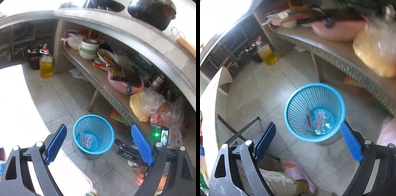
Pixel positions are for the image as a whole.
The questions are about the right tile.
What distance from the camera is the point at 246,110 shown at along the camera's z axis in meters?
0.846

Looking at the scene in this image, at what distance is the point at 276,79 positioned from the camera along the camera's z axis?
0.870 m

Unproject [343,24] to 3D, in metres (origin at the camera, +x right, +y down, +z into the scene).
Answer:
(0.129, -0.227, 0.186)

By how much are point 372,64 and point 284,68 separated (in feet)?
2.743

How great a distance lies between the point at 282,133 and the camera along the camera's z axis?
0.588m

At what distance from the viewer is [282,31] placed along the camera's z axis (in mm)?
575

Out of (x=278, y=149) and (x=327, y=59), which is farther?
(x=278, y=149)

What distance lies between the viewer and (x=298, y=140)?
1.722ft

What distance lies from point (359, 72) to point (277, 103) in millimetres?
630

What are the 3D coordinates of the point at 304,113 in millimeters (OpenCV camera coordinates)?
(34, 84, 503)

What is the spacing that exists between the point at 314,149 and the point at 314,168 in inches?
4.94

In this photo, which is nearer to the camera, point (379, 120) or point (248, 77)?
point (379, 120)

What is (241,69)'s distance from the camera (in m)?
1.358

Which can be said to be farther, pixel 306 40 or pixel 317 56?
pixel 317 56

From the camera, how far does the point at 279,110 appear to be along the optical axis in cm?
68.5

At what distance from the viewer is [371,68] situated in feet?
0.609

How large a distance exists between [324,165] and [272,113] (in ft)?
1.724

